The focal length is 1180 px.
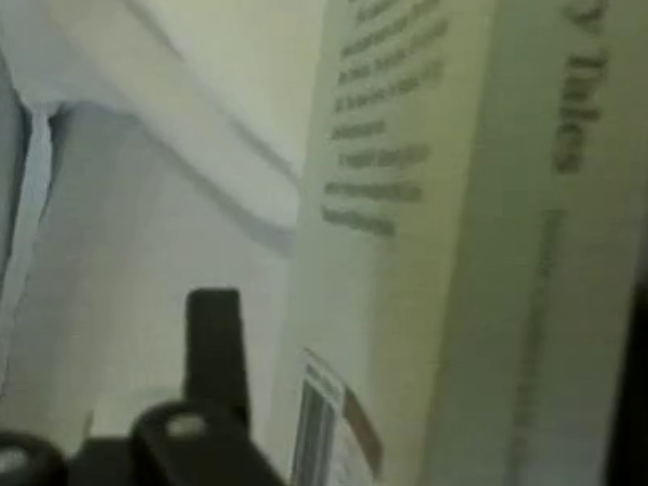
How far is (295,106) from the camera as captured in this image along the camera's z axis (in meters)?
0.297

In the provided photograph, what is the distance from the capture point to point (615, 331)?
0.127 metres

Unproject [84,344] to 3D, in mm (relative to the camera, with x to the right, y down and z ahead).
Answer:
(-109, 46, 526)

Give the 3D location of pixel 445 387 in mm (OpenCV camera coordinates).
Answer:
(13, 15, 127)

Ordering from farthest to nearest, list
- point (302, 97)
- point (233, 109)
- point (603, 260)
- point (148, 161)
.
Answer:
point (148, 161) > point (233, 109) > point (302, 97) > point (603, 260)

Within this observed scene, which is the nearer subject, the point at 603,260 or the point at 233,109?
the point at 603,260

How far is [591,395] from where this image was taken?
0.128m

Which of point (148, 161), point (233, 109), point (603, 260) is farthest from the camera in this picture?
point (148, 161)

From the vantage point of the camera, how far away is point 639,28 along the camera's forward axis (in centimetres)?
12.2

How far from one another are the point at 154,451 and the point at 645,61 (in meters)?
0.063

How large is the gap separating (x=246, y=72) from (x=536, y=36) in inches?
8.04

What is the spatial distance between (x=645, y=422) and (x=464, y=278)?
1.31 inches

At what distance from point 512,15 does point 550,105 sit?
10mm

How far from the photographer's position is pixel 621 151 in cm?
12.3

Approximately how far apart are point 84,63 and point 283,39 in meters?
0.209

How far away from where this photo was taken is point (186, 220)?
42.1cm

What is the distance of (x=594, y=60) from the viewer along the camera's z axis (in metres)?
0.122

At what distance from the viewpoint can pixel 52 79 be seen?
0.545 m

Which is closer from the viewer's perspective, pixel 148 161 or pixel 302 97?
pixel 302 97

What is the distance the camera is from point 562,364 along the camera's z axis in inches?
5.01

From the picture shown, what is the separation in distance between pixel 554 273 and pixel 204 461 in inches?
1.62

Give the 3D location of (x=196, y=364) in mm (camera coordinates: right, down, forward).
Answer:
(-15, 14, 140)
